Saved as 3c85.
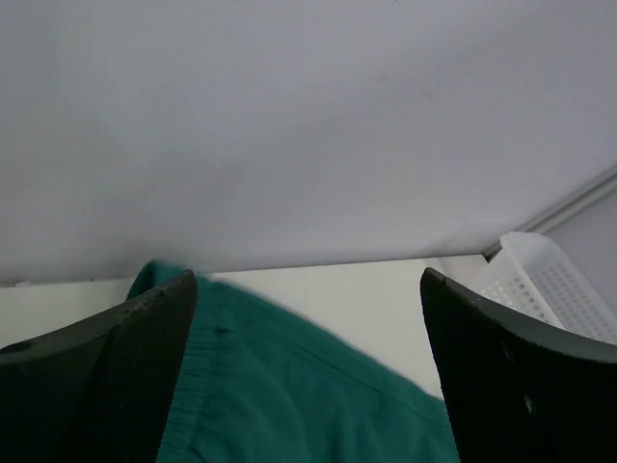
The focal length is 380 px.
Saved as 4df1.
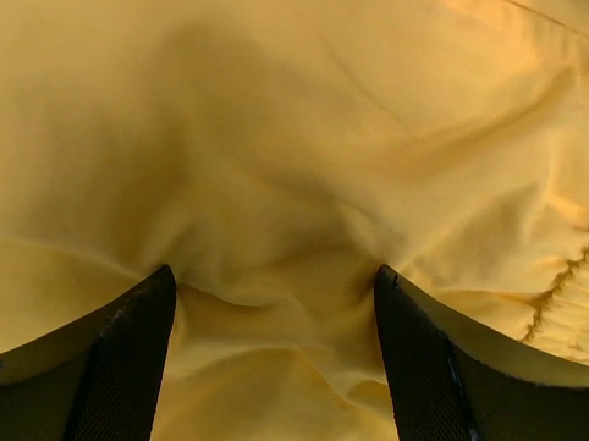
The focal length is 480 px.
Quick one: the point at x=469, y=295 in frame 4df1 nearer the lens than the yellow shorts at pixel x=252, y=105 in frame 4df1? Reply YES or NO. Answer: NO
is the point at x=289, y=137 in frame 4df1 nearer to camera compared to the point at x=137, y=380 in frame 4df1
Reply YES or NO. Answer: NO
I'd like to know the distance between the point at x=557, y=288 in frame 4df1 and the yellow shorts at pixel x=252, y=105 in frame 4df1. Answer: The distance separating the point at x=557, y=288 in frame 4df1 and the yellow shorts at pixel x=252, y=105 in frame 4df1 is roughly 4.8 in.
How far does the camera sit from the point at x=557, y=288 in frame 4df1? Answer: From where the picture was taken, the point at x=557, y=288 in frame 4df1 is about 6.6 in away.
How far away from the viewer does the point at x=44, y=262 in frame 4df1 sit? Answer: The depth of the point at x=44, y=262 in frame 4df1 is 5.6 in.
